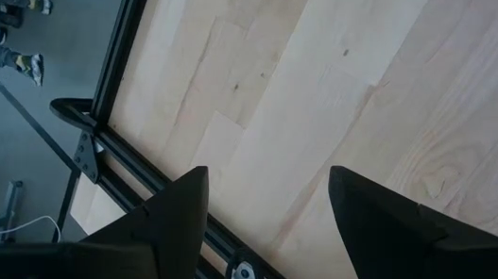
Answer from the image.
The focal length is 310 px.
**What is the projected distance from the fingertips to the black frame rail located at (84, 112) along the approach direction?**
Around 13.1 inches.

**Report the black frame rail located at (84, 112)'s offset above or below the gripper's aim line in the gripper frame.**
Down by 2.9 inches.

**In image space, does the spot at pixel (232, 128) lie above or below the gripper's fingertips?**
Above.

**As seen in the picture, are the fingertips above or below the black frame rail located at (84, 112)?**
Below.

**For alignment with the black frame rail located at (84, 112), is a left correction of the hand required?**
Yep.

